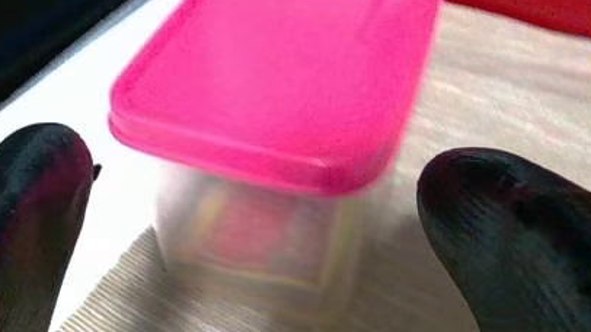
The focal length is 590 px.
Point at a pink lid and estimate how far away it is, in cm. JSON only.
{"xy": [277, 82], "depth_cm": 13.1}
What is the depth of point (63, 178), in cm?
8.9
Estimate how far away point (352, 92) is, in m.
0.125
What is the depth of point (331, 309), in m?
0.157
